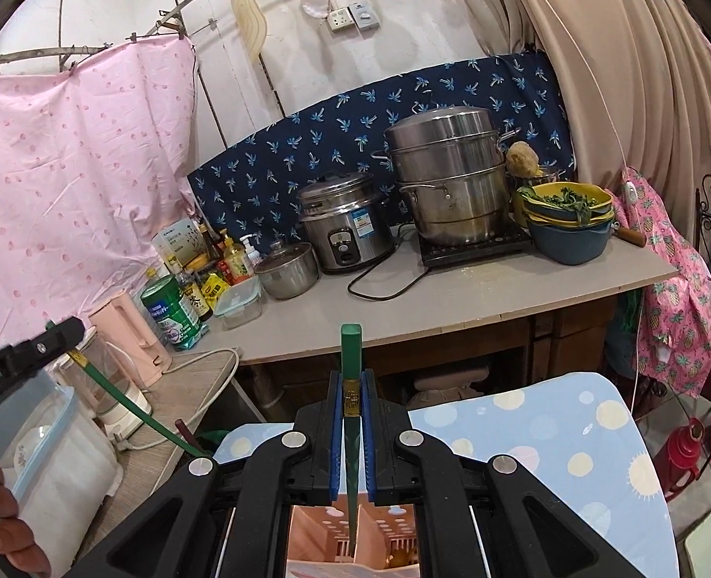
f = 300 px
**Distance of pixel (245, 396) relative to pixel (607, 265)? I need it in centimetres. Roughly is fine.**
94 centimeters or so.

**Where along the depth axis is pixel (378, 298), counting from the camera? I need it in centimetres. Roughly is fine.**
Looks like 69 centimeters.

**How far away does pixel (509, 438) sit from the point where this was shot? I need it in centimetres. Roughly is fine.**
It's 32 centimeters away.

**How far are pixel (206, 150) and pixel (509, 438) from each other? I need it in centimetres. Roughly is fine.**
My estimate is 140 centimeters.

